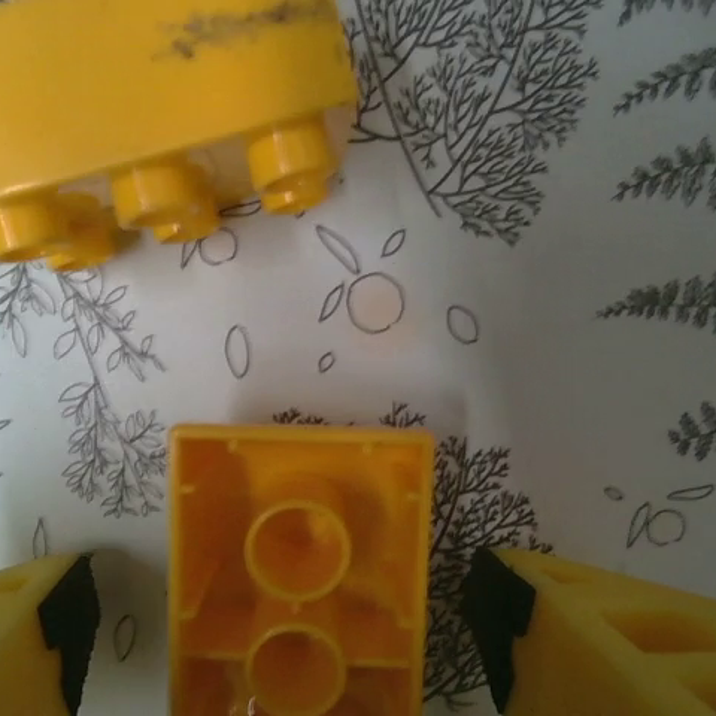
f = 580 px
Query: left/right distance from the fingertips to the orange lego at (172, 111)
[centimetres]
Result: left 1.2
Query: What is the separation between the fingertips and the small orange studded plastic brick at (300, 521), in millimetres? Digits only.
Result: 17
